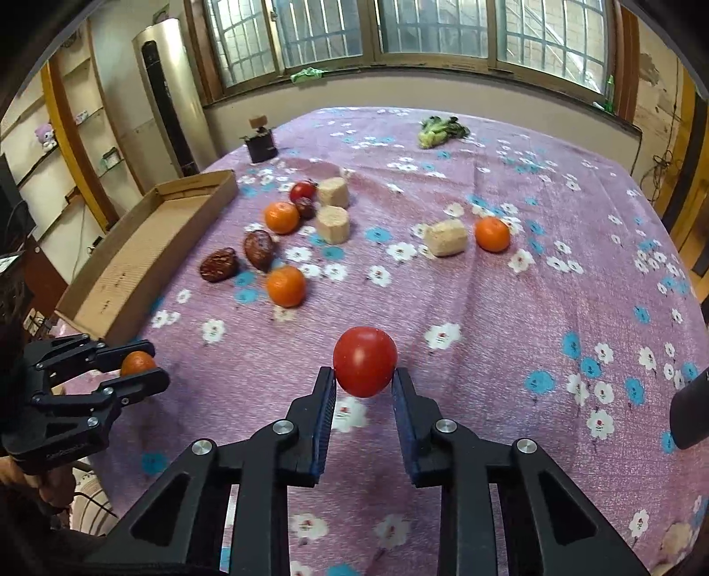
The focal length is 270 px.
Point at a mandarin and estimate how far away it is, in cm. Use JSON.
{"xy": [138, 362], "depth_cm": 13.9}
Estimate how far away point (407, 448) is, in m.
0.079
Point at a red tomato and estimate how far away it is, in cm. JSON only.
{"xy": [364, 367], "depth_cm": 11.3}
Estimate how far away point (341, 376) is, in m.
0.118
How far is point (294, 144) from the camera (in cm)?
48.0
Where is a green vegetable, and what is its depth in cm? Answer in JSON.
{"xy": [439, 129], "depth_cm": 40.1}
